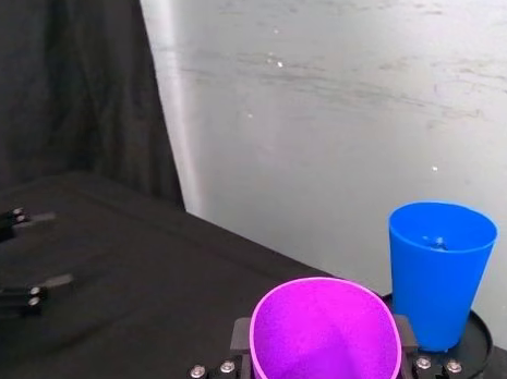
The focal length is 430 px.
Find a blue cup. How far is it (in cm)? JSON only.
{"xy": [442, 241], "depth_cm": 29.2}
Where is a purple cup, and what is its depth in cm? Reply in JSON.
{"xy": [326, 352], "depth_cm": 17.1}
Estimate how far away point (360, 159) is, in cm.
77.4
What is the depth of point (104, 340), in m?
0.417
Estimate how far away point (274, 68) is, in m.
0.822
